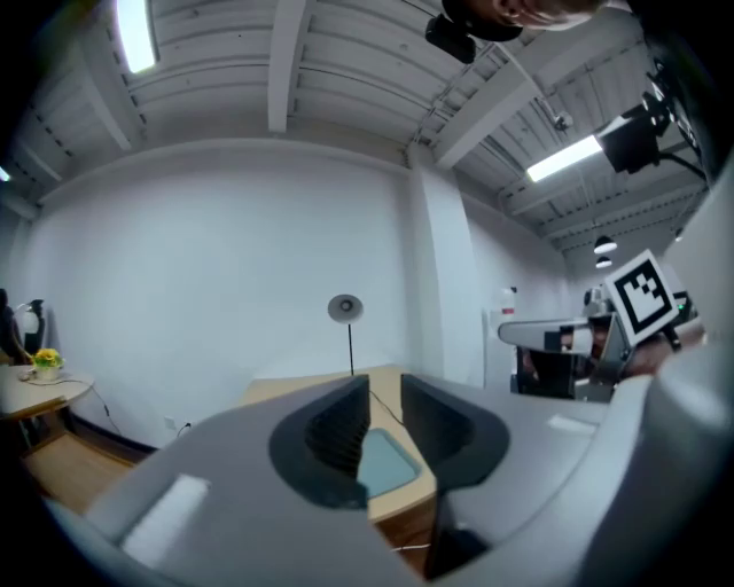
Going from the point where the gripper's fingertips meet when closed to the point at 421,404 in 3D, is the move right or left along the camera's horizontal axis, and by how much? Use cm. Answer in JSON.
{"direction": "right", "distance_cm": 1.9}

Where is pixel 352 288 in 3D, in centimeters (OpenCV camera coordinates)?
(-13.6, -2.1, 121.6)

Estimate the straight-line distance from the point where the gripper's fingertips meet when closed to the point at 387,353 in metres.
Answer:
1.167

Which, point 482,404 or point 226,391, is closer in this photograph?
point 482,404

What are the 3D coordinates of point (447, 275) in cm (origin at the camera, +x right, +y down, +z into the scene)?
(59.0, -12.1, 127.4)

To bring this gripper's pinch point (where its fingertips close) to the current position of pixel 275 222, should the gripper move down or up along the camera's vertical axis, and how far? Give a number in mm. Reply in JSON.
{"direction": "up", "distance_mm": 541}

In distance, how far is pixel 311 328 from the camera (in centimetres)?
104.8

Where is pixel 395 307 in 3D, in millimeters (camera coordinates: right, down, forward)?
(178, 128, 1311)

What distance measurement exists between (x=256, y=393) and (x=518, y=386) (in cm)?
152.3

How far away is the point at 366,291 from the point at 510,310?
4.776 ft

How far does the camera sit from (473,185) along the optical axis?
2.345 meters

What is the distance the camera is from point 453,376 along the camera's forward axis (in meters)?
1.100

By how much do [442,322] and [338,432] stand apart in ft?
3.988

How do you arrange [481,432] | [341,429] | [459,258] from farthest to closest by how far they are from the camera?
[459,258] > [341,429] > [481,432]

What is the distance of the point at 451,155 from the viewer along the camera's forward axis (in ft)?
5.091

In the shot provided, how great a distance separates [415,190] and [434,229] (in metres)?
0.561

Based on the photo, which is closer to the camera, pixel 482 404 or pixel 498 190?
pixel 482 404

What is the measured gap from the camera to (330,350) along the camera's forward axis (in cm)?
106.1

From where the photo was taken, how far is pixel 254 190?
1.056 m

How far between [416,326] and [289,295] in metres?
0.975

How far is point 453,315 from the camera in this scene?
1210 millimetres

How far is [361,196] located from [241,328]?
1.383m

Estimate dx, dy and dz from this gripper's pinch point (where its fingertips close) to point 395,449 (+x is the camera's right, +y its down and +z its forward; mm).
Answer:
(59, 408, 283)

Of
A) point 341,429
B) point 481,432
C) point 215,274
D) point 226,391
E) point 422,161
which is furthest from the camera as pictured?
point 422,161

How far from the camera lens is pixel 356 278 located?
1.244 metres

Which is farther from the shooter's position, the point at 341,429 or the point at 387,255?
the point at 387,255

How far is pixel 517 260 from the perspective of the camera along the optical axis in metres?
2.579
